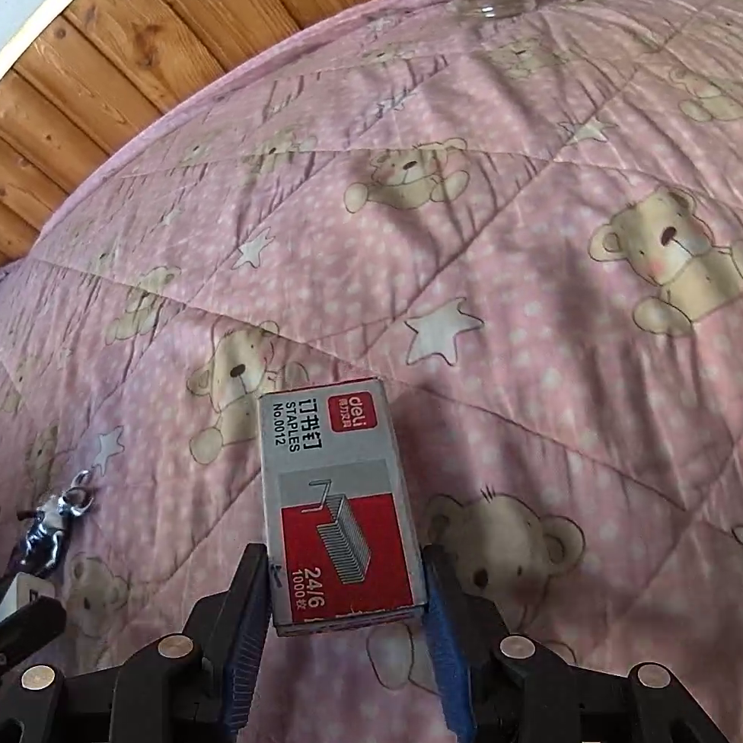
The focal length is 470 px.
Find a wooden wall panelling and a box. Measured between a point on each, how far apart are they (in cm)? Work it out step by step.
Wooden wall panelling: pixel (162, 53), depth ≈ 33.7 cm
Box: pixel (339, 524), depth ≈ 11.3 cm
Gap across the image ≈ 45.3 cm
Depth gap = 33.7 − 11.3 = 22.4 cm
Straight-line distance = √(gap across the image² + depth gap²) = √(45.3² + 22.4²) = 50.5 cm
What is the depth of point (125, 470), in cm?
20.6
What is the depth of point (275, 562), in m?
0.110
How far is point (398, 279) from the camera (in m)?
0.168
